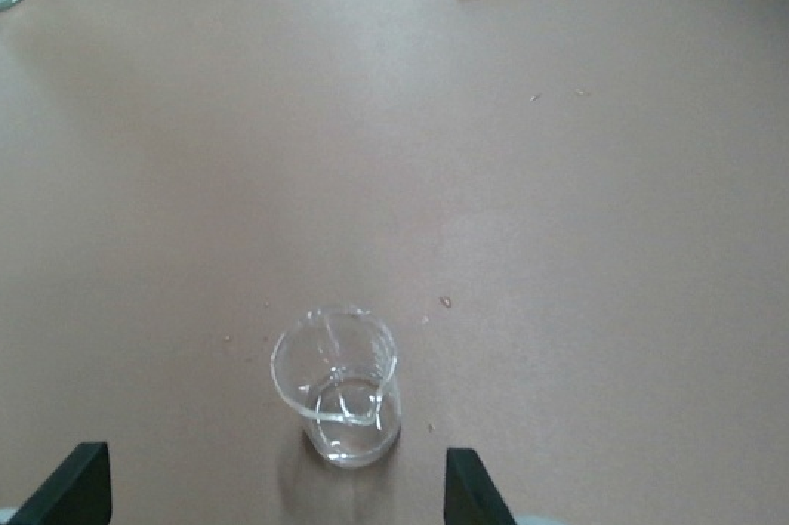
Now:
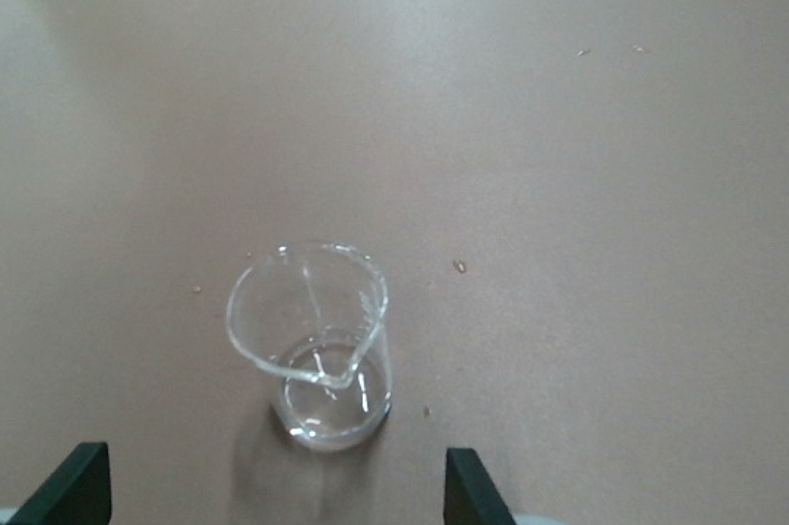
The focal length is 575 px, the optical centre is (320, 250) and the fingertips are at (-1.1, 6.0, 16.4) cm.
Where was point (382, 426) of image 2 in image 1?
[396, 443]
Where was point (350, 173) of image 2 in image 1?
[345, 225]
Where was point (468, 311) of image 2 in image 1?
[456, 340]
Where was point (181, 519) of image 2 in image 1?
out of view
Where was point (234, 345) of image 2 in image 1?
[280, 395]
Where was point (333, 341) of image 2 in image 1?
[350, 375]
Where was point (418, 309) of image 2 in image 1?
[415, 342]
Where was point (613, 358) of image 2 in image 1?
[575, 371]
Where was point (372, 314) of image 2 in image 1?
[383, 358]
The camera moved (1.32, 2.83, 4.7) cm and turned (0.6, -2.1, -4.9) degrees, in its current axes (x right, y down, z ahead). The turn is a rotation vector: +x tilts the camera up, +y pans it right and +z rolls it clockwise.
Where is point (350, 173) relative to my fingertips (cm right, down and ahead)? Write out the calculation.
Same point in image 1: (345, 225)
Lens distortion: small
Without the rotation = (345, 225) rotated by (-0.6, 2.1, 4.9) degrees = (368, 234)
Parallax in y = 234 - 173 = 61 px
Pixels from centre = 234 - 250 = -16 px
Depth = (focal length * move down - pixels from centre * move ahead) / parallax = (575 * 2.83 - (-16) * 4.7) / 61 = (1627.25 - (-75.2)) / 61 = 1702.45 / 61 = 27.9 cm
Right of the camera = (x - centre x) * depth / focal length = (350 - 320) * 27.9 / 575 = 1.5 cm
Down from the camera = (y - centre y) * depth / focal length = (173 - 250) * 27.9 / 575 = -3.7 cm
From the fingertips = (right, down, depth) - fingertips = (1.5, -3.7, 27.9) - (-1.1, 6.0, 16.4) = (2.6, -9.7, 11.5) cm
Would the fingertips close on that exact spot? no
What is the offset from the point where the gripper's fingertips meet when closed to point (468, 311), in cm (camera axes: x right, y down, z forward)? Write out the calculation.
Same point in image 1: (456, 340)
Lens distortion: small
Without the rotation = (456, 340) rotated by (-0.6, 2.1, 4.9) degrees = (470, 359)
Parallax in y = 359 - 311 = 48 px
Pixels from centre = 359 - 250 = 109 px
Depth = (focal length * move down - pixels from centre * move ahead) / parallax = (575 * 2.83 - 109 * 4.7) / 48 = (1627.25 - 512.3) / 48 = 1114.95 / 48 = 23.2 cm
Right of the camera = (x - centre x) * depth / focal length = (468 - 320) * 23.2 / 575 = 6.0 cm
Down from the camera = (y - centre y) * depth / focal length = (311 - 250) * 23.2 / 575 = 2.5 cm
From the fingertips = (right, down, depth) - fingertips = (6.0, 2.5, 23.2) - (-1.1, 6.0, 16.4) = (7.1, -3.5, 6.8) cm
Would the fingertips close on that exact spot? no
